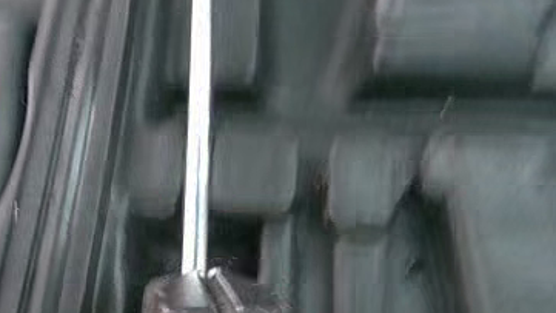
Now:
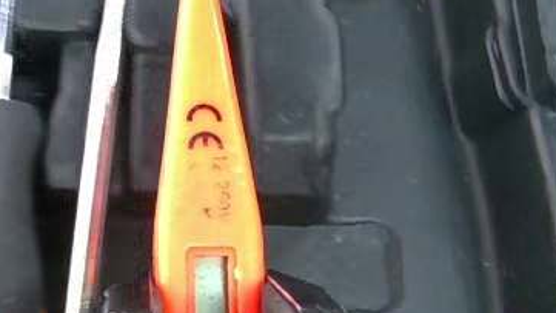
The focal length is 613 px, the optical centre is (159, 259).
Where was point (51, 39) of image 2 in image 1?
[251, 215]
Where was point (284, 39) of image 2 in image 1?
[509, 212]
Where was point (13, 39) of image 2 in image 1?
[208, 209]
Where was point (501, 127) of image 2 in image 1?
out of view
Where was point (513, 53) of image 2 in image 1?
out of view
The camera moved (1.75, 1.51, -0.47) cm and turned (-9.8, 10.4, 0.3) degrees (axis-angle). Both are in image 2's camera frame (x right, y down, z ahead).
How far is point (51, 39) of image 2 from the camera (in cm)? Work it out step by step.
Same point in image 1: (251, 215)
Lens distortion: small
Without the rotation = (251, 215) rotated by (9.8, -10.4, -0.3) degrees = (139, 108)
Disparity in x = 139 − 51 = 88 px
Pixels from centre = 139 − 159 = -20 px
Depth = (focal length × move right − pixels from centre × move ahead) ÷ disparity = (613 × 1.75 − (-20) × (-0.47)) ÷ 88 = (1072.75 − 9.4) ÷ 88 = 1063.35 ÷ 88 = 12.1 cm
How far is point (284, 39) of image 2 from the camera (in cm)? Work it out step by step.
Same point in image 1: (509, 212)
Lens distortion: small
Without the rotation = (509, 212) rotated by (9.8, -10.4, -0.3) degrees = (380, 111)
Disparity in x = 380 − 284 = 96 px
Pixels from centre = 380 − 159 = 221 px
Depth = (focal length × move right − pixels from centre × move ahead) ÷ disparity = (613 × 1.75 − 221 × (-0.47)) ÷ 96 = (1072.75 − (-103.87)) ÷ 96 = 1176.62 ÷ 96 = 12.3 cm
